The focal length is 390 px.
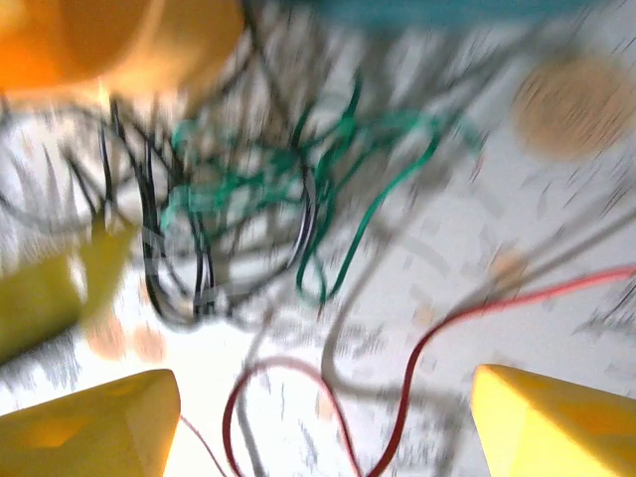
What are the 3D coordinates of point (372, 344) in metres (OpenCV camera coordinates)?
(0.025, 0.052, 0.189)

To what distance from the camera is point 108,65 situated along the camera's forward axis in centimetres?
22.3

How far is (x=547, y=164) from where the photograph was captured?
0.493 feet

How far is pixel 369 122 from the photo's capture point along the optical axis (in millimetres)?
174

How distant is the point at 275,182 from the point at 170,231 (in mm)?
77

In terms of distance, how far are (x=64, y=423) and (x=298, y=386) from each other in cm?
15.0

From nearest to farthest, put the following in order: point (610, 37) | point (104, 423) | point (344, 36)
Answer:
point (104, 423)
point (610, 37)
point (344, 36)

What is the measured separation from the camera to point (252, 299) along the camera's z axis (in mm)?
211

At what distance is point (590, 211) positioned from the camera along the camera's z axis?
147 mm

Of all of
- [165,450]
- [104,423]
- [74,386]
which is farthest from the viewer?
[74,386]

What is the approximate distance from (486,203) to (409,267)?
4.3cm

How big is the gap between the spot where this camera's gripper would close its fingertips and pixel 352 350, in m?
0.103

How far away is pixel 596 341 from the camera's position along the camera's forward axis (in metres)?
0.153

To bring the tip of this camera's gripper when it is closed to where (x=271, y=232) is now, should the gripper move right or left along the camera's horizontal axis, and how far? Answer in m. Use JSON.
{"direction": "left", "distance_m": 0.027}

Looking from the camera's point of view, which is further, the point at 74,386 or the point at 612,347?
the point at 74,386

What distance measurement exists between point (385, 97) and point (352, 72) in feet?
0.064

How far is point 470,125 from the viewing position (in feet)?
0.519

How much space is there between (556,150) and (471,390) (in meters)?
0.108

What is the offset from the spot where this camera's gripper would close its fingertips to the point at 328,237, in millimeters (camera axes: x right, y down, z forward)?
(2, -36, 96)

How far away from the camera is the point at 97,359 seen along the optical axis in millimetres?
268

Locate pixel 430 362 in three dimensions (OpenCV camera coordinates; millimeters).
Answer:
(51, 58, 179)

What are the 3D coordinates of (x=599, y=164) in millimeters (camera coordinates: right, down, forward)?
(104, -28, 144)

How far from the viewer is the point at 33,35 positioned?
0.738ft

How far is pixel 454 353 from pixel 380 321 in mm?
36

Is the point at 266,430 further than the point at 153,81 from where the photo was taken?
Yes

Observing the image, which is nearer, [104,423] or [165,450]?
[104,423]

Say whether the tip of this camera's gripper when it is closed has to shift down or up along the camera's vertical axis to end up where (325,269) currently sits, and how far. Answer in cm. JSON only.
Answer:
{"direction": "up", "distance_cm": 2.0}
